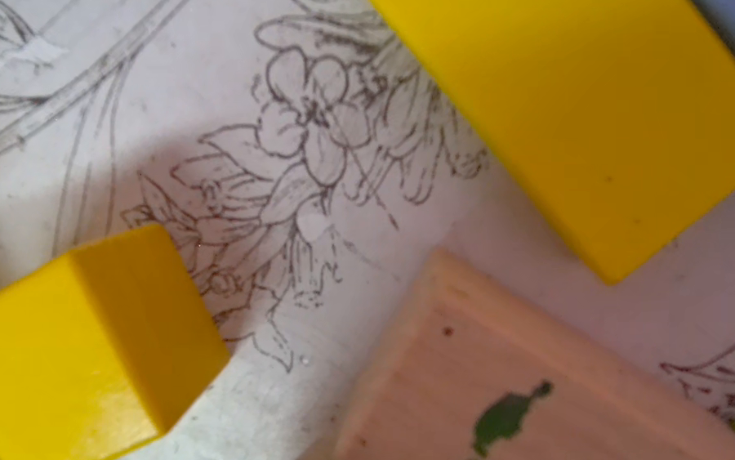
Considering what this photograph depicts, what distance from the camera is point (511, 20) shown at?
0.265 ft

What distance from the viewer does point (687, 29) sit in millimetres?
79

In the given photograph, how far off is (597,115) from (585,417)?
1.54 inches

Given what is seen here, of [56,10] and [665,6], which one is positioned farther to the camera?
[56,10]

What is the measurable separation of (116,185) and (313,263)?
1.61 inches

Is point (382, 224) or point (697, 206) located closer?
point (697, 206)

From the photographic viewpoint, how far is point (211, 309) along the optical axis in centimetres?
10.7

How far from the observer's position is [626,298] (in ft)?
0.32

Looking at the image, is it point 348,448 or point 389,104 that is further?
point 389,104

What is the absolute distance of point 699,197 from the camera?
81 mm

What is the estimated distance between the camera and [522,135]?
3.24 inches

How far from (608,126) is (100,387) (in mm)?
82

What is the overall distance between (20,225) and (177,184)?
0.116 ft

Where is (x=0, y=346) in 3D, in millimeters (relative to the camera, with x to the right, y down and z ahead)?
(-56, 17, 81)

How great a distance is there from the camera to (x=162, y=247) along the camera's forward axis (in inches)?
3.97

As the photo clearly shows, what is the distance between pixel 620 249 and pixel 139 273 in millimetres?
76

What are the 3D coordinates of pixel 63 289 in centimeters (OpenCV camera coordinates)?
(-4.5, 0.8, 7.8)

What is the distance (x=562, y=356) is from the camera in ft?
0.25

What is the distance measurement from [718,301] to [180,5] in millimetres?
105

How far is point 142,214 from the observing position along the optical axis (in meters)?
0.11

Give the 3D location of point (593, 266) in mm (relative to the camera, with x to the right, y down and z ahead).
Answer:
(34, 5, 84)
